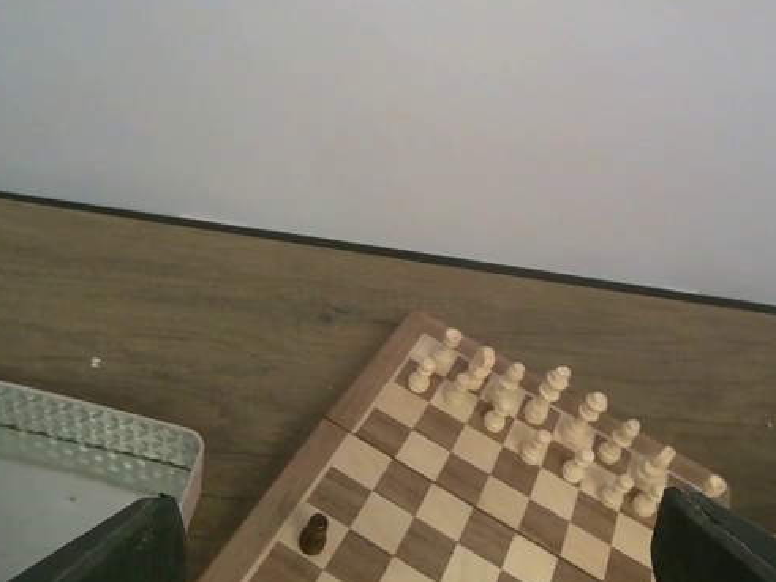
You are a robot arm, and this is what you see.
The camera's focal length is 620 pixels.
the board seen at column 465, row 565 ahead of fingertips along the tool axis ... 20.1 cm
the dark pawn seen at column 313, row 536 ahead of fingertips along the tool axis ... 18.6 cm
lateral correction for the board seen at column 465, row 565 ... right
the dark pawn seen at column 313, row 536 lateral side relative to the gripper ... left
